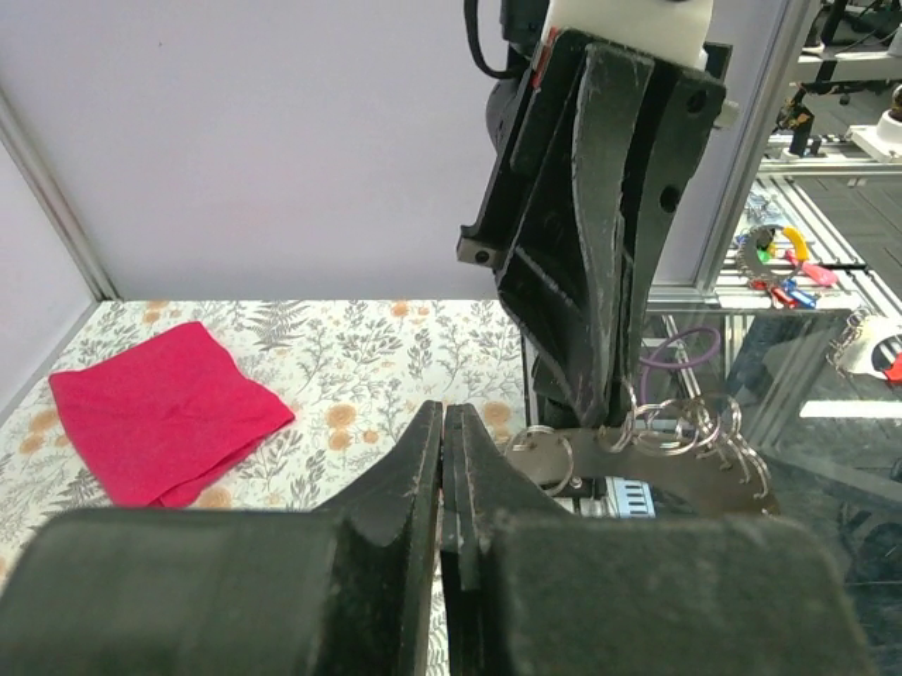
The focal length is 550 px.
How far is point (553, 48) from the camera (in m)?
0.180
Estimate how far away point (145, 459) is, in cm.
65.5
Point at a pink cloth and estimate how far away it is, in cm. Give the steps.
Pixel: (164, 416)
Endpoints: (88, 466), (226, 352)
Size in pixels = √((226 - 88)² + (466 - 352)²) = 179 px
Physical size ≈ 22.3 cm
Distance from the camera = focal length × physical size / size in pixels = 550 × 22.3 / 179 = 68.5 cm
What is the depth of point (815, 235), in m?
1.003
